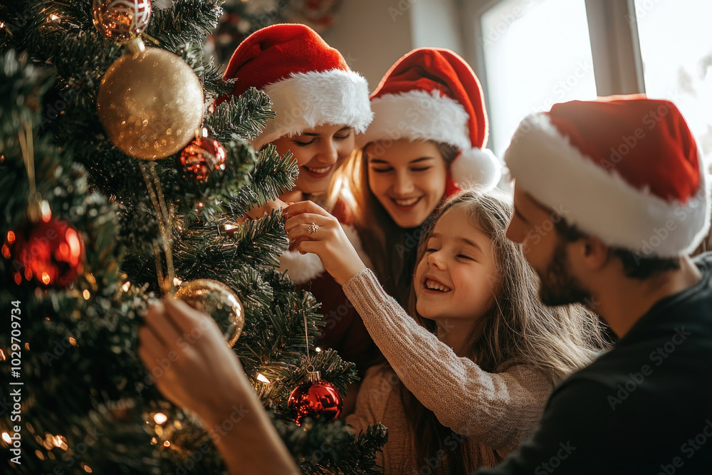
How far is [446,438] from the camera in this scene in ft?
3.43

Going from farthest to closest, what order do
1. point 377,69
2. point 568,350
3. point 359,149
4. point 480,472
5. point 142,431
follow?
point 377,69 → point 359,149 → point 568,350 → point 480,472 → point 142,431

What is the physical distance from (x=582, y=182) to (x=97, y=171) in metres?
0.57

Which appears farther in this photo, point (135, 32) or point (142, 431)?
point (135, 32)

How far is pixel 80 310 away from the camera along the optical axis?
18.3 inches

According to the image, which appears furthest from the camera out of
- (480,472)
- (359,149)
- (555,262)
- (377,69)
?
(377,69)

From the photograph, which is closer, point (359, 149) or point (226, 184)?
point (226, 184)

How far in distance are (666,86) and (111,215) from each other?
1.40 meters

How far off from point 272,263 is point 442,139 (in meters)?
0.66

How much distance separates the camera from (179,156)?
637mm

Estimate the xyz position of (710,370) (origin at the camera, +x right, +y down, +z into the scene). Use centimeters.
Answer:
(35, 13, 57)

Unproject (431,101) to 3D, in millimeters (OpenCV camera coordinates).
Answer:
(172, -311, 1307)

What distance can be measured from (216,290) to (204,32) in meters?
0.39

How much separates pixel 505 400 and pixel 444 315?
0.22 m

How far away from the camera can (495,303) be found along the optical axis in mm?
1111

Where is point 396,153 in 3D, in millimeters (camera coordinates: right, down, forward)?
(93, -194, 1320)

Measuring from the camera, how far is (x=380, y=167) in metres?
1.35

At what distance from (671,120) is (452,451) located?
677mm

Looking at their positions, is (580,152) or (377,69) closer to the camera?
(580,152)

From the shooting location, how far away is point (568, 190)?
0.66 meters

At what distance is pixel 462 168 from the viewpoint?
4.32ft

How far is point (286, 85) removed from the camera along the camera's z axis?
1105 mm

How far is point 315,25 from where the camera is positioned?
2227 mm
